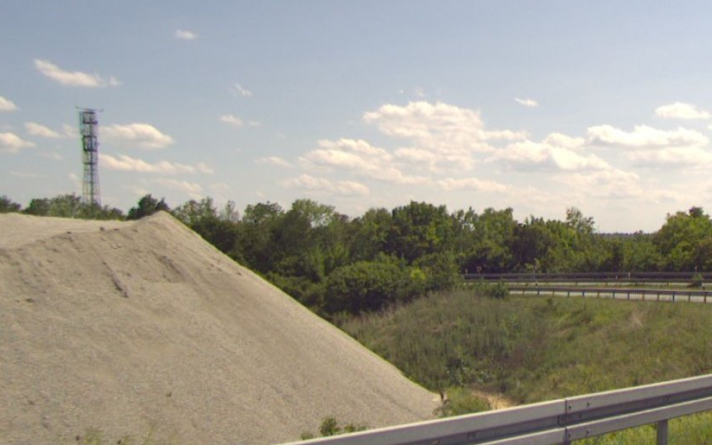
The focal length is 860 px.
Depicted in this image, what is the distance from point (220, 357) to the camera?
3283 cm

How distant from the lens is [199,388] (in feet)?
101

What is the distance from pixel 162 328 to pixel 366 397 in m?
8.56

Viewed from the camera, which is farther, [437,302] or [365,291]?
[365,291]

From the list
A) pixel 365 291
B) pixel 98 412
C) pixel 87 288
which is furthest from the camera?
pixel 365 291

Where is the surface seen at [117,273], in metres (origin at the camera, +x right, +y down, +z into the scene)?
(-8.94, 1.96, 34.77)

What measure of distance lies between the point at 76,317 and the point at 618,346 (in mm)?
28375

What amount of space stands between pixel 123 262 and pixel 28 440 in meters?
10.5

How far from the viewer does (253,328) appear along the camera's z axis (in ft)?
118

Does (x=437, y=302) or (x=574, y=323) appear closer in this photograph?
(x=574, y=323)

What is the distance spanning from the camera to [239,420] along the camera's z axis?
30.0 m

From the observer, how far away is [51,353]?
29684 mm

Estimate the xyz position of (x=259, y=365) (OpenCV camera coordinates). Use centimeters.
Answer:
(-358, 529, 3369)

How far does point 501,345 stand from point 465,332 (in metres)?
2.92

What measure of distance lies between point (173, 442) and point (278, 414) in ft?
14.8

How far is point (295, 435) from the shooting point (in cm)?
3072

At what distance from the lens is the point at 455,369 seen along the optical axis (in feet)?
161

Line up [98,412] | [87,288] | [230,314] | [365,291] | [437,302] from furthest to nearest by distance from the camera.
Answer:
[365,291] → [437,302] → [230,314] → [87,288] → [98,412]

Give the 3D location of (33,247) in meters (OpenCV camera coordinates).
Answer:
(-11.71, 0.99, 34.12)

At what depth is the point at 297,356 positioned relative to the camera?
35742mm

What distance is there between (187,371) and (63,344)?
404cm

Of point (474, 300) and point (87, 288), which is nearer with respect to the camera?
point (87, 288)

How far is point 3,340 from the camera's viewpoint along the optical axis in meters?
29.6
